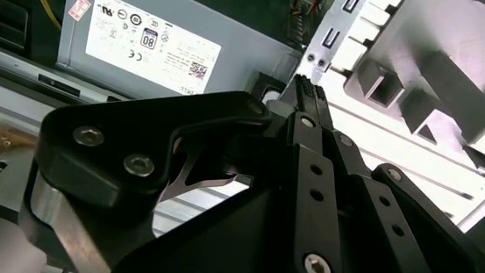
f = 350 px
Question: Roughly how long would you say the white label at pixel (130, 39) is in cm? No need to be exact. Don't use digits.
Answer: eight centimetres

